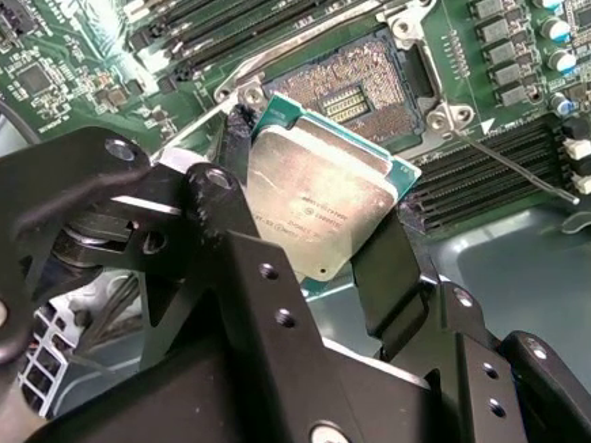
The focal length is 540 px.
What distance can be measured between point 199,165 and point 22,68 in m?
0.163

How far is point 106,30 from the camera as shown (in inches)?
8.91

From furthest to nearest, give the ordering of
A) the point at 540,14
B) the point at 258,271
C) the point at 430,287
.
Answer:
the point at 540,14 → the point at 430,287 → the point at 258,271

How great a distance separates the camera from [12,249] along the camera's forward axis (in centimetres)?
7.1

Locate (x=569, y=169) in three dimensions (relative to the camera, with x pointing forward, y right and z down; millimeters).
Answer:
(250, 126, -24)

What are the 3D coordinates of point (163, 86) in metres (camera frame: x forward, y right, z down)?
(0.235, -0.058, -0.060)

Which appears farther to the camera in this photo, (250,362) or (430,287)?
(430,287)

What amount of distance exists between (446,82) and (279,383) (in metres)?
0.202

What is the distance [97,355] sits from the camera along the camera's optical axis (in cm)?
33.6

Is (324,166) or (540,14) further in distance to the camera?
(540,14)

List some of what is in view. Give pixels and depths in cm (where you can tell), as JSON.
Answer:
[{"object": "cpu", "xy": [319, 200], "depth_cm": 14.4}, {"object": "thin wire locking lever", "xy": [523, 173]}]

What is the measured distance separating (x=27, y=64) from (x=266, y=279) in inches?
7.99

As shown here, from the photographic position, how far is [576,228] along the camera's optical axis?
0.827 ft

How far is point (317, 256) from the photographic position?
15.5 centimetres

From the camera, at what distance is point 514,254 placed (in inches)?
10.43

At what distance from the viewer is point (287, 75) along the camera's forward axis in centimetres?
23.5

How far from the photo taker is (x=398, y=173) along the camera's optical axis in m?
0.146

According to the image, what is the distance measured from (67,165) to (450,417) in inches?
3.03
